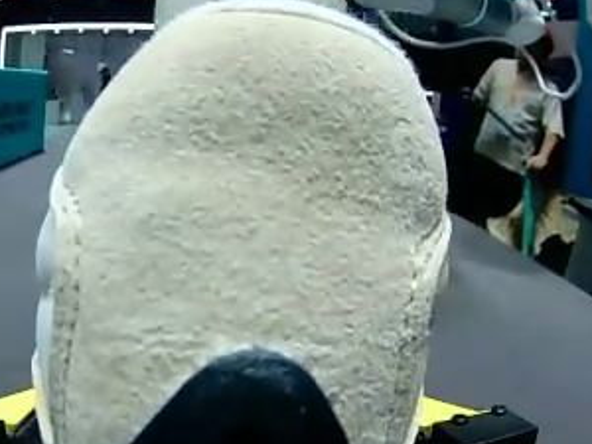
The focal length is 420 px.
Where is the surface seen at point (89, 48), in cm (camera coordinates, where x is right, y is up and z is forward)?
(-296.2, 264.2, 527.6)

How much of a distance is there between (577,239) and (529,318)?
1026 mm

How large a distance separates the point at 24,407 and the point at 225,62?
0.084m

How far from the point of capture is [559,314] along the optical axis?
0.874 ft

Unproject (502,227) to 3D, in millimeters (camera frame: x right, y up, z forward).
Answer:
(1112, -19, 2051)

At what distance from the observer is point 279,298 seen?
0.049 metres

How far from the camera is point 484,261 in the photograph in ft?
1.187

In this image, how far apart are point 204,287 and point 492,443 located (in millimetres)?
63

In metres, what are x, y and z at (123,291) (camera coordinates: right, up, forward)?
(-0.021, -0.008, 0.048)

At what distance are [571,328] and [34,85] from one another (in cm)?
71.6

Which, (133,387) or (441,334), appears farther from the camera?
(441,334)

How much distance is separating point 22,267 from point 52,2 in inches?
255.53

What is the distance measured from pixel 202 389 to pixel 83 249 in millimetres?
23

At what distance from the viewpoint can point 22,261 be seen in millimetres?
224

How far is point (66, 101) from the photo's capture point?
5463mm

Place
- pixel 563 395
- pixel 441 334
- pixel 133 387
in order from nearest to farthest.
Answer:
pixel 133 387
pixel 563 395
pixel 441 334

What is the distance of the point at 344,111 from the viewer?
51 mm

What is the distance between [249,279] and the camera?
0.049m

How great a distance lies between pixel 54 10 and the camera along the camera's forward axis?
15.751 ft

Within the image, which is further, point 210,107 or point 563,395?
point 563,395

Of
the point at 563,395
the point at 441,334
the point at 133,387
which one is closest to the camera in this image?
the point at 133,387

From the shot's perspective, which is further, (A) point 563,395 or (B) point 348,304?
(A) point 563,395

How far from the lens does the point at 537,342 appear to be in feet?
0.726
